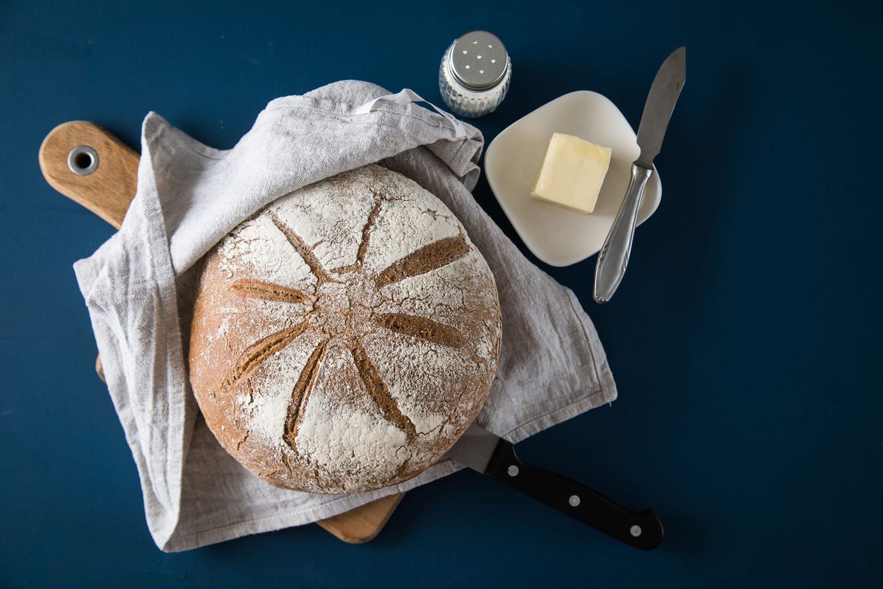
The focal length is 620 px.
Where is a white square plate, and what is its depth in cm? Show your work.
Location: (527, 159)
Edges: (543, 260), (587, 90)
Size in the image = sqrt((587 - 543)**2 + (260 - 90)**2) = 176 px
Actual size ~ 14.2 cm
Depth = focal length * actual size / size in the image = 620 * 14.2 / 176 = 50.0 cm
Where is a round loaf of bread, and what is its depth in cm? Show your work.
Location: (343, 335)
Edges: (254, 472), (433, 197)
Size in the image = sqrt((433 - 254)**2 + (472 - 197)**2) = 328 px
Actual size ~ 20.8 cm
Depth = focal length * actual size / size in the image = 620 * 20.8 / 328 = 39.3 cm
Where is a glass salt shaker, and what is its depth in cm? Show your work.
Location: (474, 74)
Edges: (463, 117), (486, 31)
Size in the image = sqrt((486 - 463)**2 + (117 - 31)**2) = 89 px
Actual size ~ 6.7 cm
Depth = focal length * actual size / size in the image = 620 * 6.7 / 89 = 46.7 cm
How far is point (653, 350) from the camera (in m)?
0.536
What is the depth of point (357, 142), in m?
0.420
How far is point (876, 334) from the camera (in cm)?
53.9
